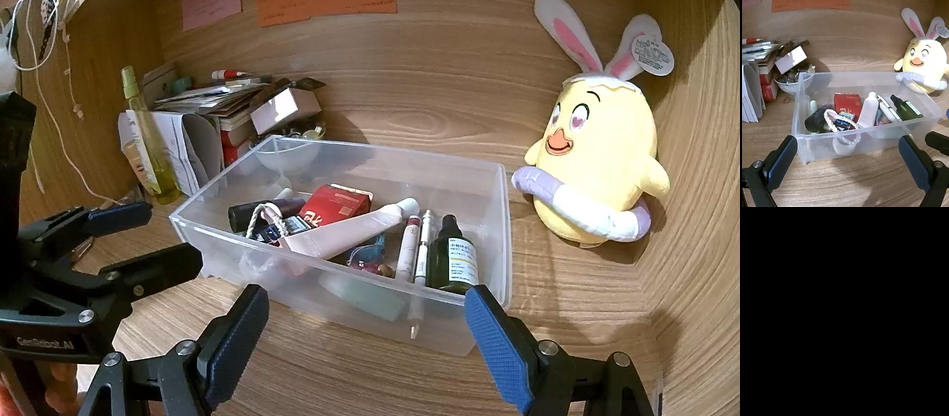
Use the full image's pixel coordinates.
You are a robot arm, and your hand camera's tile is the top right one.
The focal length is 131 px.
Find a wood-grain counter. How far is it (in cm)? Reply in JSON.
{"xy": [827, 196], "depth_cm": 14.6}
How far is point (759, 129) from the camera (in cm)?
21.9
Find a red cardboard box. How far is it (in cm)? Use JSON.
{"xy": [848, 102], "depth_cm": 26.7}
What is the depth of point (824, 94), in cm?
29.6
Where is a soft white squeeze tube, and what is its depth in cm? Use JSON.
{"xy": [868, 111], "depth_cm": 24.4}
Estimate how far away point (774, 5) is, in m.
0.226
